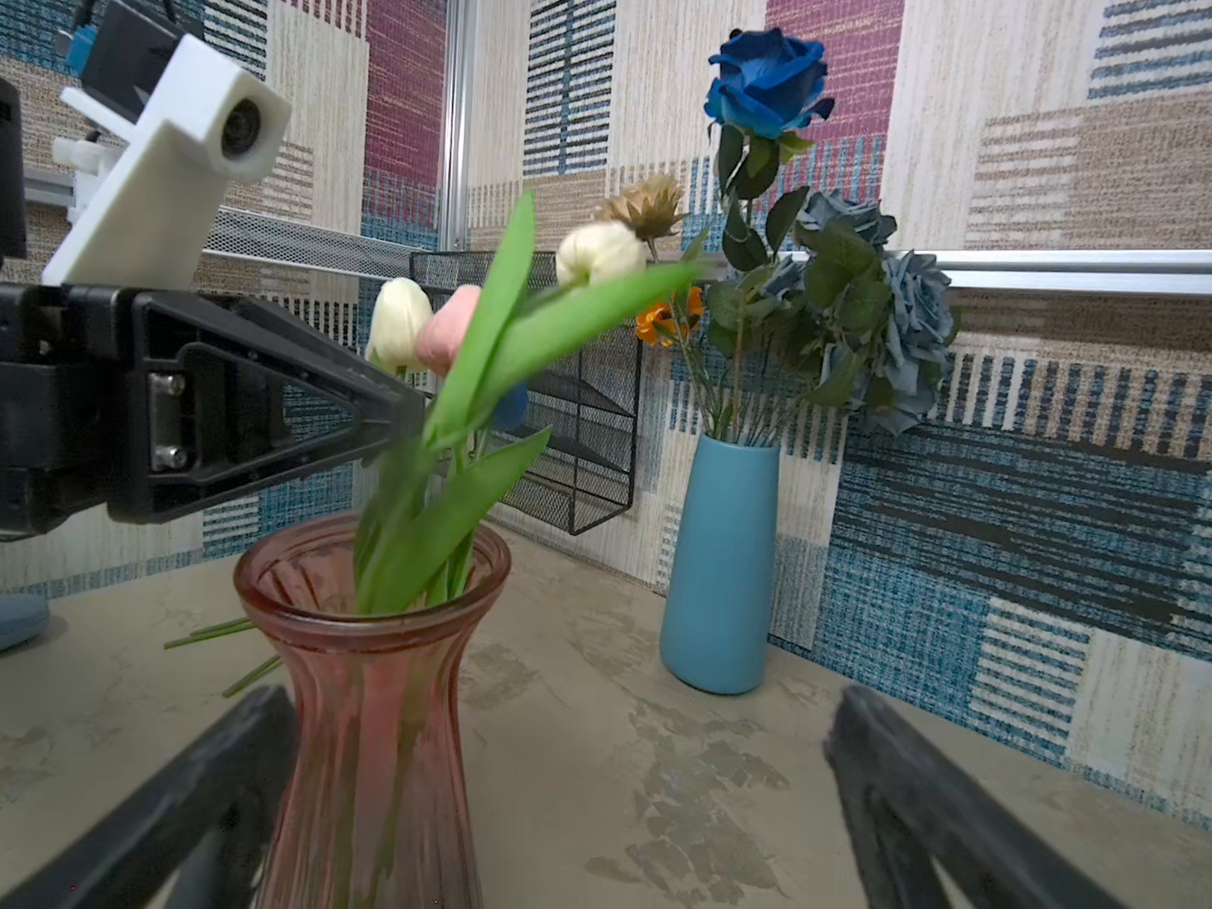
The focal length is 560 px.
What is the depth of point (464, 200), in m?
0.930
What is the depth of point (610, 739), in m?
0.443
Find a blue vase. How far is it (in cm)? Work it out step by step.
Pixel: (721, 577)
Edge pixels: (706, 690), (743, 446)
Apparent size = √((743 - 706)² + (690 - 446)²) = 247 px
Physical size ≈ 21.1 cm
Depth = focal length × physical size / apparent size = 560 × 21.1 / 247 = 47.8 cm
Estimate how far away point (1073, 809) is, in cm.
41.5
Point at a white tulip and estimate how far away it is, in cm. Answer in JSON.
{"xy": [403, 309], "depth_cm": 24.6}
